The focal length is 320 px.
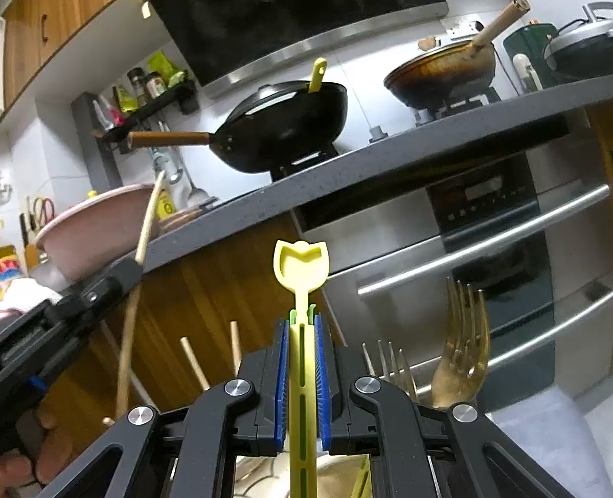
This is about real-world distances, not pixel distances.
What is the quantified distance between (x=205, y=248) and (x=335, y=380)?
45.4 centimetres

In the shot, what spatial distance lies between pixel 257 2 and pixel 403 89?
547 mm

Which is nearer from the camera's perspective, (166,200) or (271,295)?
(271,295)

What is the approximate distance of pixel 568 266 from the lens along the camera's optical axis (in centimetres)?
43.1

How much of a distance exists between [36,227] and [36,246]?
47.3 centimetres

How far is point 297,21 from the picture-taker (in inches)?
31.96

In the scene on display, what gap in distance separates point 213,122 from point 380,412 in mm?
1119

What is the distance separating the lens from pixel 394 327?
1.625ft

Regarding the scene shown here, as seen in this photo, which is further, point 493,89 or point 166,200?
point 166,200

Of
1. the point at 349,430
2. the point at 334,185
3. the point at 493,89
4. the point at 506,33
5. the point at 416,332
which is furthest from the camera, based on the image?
the point at 506,33

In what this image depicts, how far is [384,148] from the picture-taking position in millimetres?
409

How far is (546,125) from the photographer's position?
0.408 m

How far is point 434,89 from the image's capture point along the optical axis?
2.031 ft

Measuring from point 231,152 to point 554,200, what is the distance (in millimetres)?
645

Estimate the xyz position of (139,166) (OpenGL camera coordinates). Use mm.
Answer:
(-644, 320, -1065)

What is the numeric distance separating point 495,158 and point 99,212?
67.6 cm

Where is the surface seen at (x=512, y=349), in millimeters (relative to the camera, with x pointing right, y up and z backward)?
(369, -180, -456)

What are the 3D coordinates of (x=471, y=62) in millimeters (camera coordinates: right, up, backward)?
(365, 413, -538)

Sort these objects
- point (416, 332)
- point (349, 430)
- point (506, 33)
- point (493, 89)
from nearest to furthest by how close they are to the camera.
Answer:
point (349, 430) < point (416, 332) < point (493, 89) < point (506, 33)

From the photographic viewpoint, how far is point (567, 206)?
0.374 meters

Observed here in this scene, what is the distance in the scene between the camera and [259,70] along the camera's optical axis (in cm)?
91.4

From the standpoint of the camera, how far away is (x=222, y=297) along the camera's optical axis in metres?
0.518
